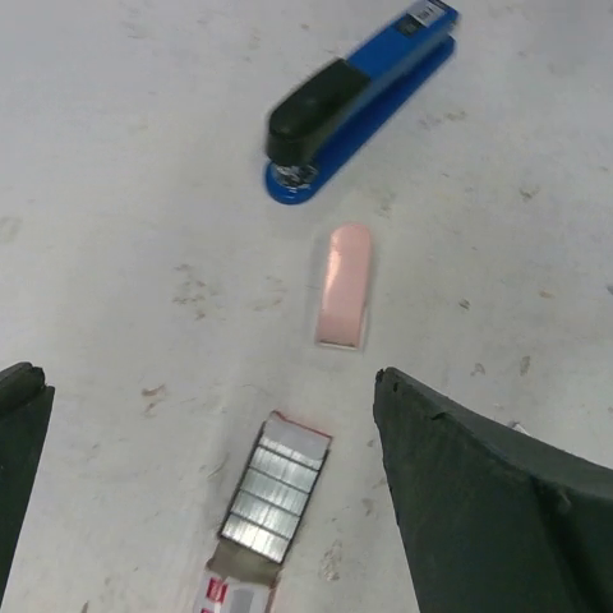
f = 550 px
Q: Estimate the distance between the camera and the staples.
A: Roughly 297 mm.
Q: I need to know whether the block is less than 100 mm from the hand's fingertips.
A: nope
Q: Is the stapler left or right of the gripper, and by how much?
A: Looks like 72 mm to the right.
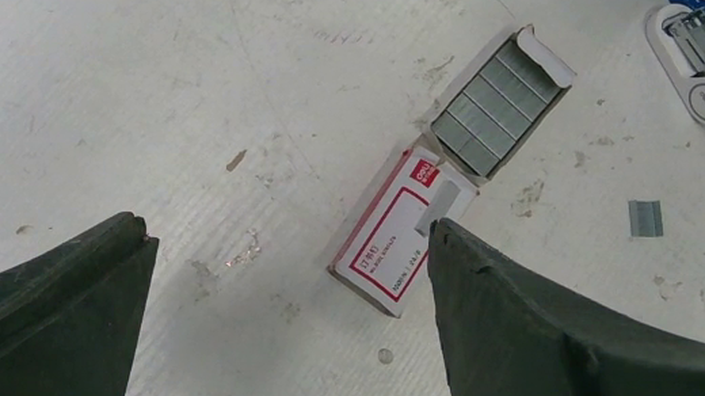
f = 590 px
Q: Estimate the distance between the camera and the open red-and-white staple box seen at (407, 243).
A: Roughly 249 mm.
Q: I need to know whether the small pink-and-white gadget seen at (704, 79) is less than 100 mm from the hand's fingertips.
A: nope
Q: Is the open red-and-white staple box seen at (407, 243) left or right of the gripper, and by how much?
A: Looks like 48 mm to the right.
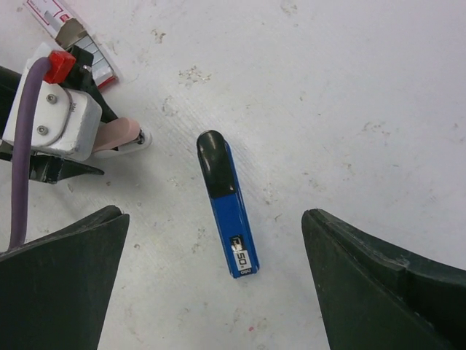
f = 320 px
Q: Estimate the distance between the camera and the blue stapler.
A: Roughly 300 mm.
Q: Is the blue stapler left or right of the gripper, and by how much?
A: Looks like 12 mm to the right.
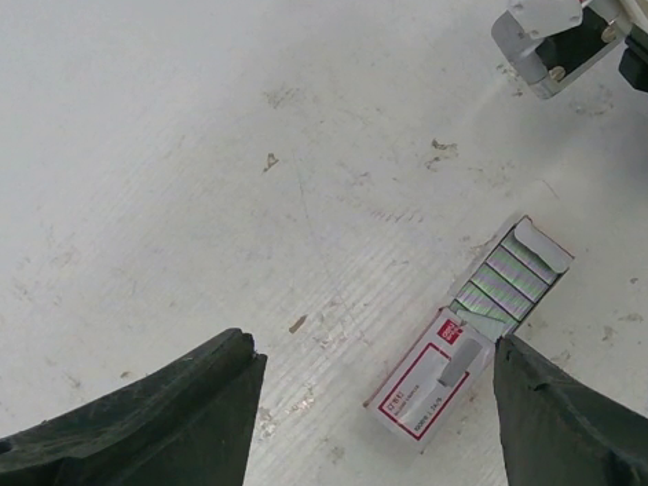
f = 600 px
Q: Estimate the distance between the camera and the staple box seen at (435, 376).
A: Roughly 301 mm.
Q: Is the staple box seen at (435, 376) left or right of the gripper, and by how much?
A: Looks like 26 mm to the right.
